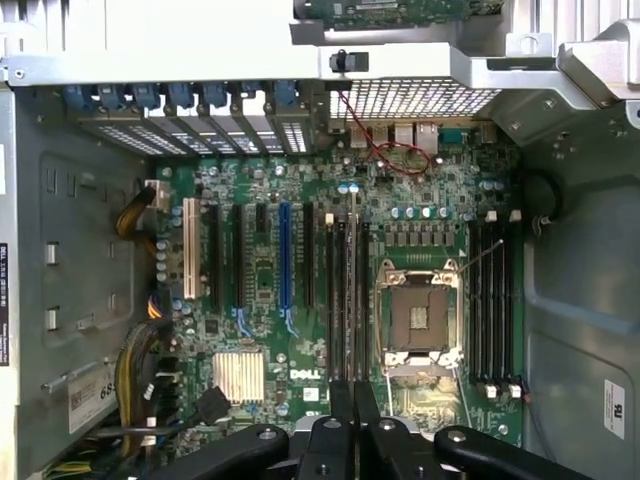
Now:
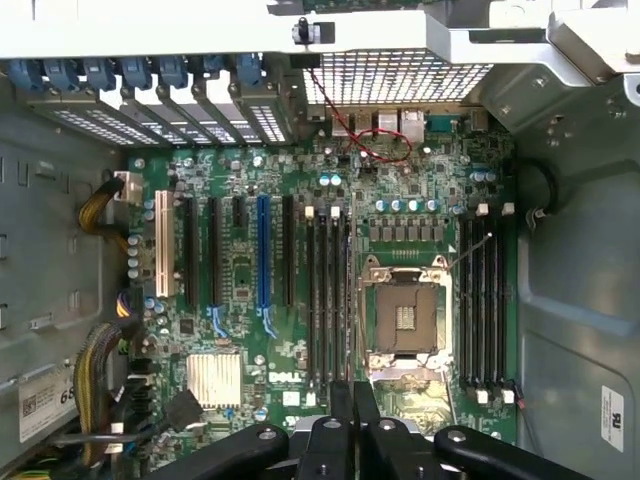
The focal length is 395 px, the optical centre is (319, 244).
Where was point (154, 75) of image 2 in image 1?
[195, 95]
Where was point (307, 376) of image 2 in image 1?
[326, 373]
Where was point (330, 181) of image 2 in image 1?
[348, 189]
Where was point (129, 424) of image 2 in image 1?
[159, 419]
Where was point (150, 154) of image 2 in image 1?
[177, 163]
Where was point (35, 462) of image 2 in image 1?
[75, 454]
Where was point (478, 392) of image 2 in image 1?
[487, 387]
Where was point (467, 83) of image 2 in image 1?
[480, 101]
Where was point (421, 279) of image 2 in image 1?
[433, 281]
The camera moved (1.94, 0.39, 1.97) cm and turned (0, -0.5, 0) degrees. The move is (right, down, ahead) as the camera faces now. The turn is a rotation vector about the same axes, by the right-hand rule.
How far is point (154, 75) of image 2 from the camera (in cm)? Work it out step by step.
Match in image 1: (195, 95)
Lens distortion: small
With the camera's turn undone = (195, 95) rotated by (0, 0.5, 0) degrees = (199, 95)
Shift in x = 199 - 154 = 45 px
Pixels from centre = 199 - 319 = -120 px
Depth = (focal length × move right - pixels from centre × move ahead) / shift = (395 × 1.94 - (-120) × 1.97) / 45 = (766.3 - (-236.4)) / 45 = 1002.7 / 45 = 22.3 cm
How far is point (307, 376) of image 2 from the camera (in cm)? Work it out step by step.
Match in image 1: (326, 373)
Lens distortion: small
With the camera's turn undone = (326, 373) rotated by (0, 0.5, 0) degrees = (329, 373)
Shift in x = 329 - 307 = 22 px
Pixels from centre = 329 - 319 = 10 px
Depth = (focal length × move right - pixels from centre × move ahead) / shift = (395 × 1.94 - 10 × 1.97) / 22 = (766.3 - 19.7) / 22 = 746.6 / 22 = 33.9 cm
